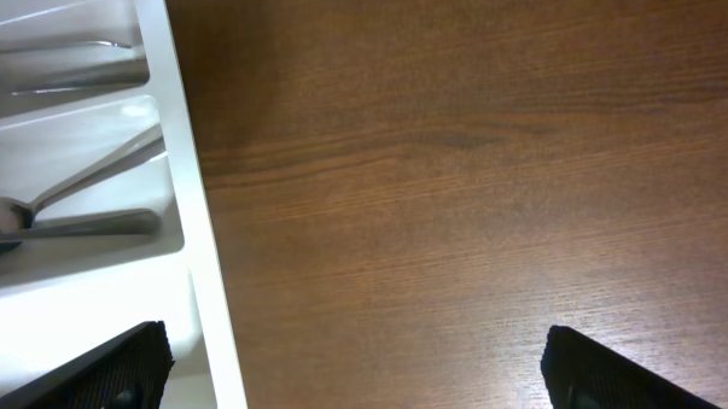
- What distance is pixel [180, 379] from the camera at?
(A) 3 inches
(B) 11 inches
(C) 6 inches
- B
- For this image, determine the depth of pixel [424, 302].
(A) 20 inches
(B) 67 inches
(C) 11 inches
(D) 37 inches
- C
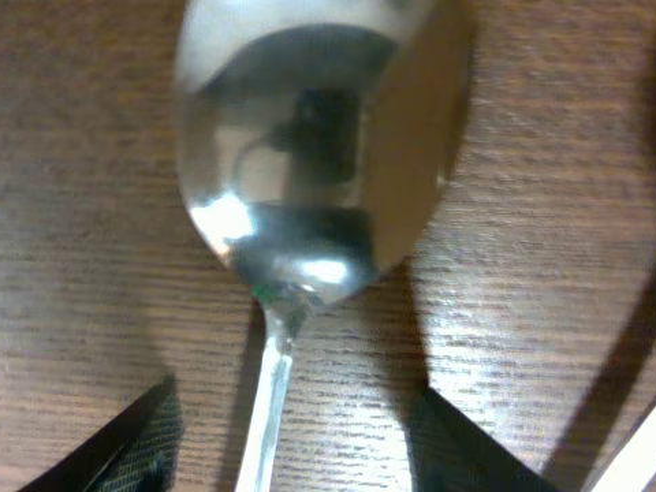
- What distance is pixel [596, 353] from the camera at?
(A) 6 inches
(B) 4 inches
- B
- For this image, determine the depth of pixel [88, 175].
(A) 1 inch
(B) 3 inches
- B
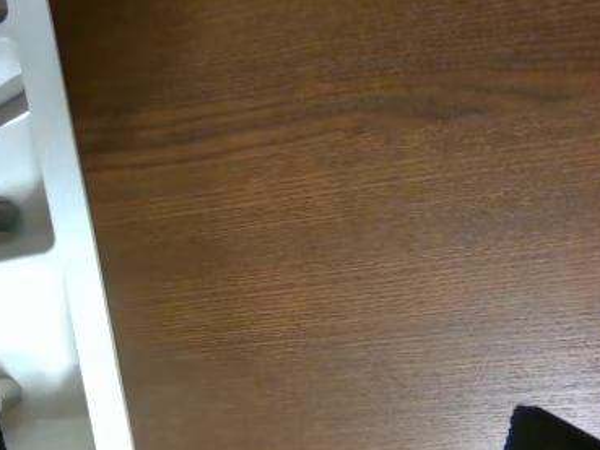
- What distance is pixel [91, 77] from the camera at?
(A) 11 inches
(B) 2 inches
(C) 5 inches
(D) 23 inches
- A
- For this image, determine the depth of pixel [184, 242].
(A) 11 inches
(B) 20 inches
- A
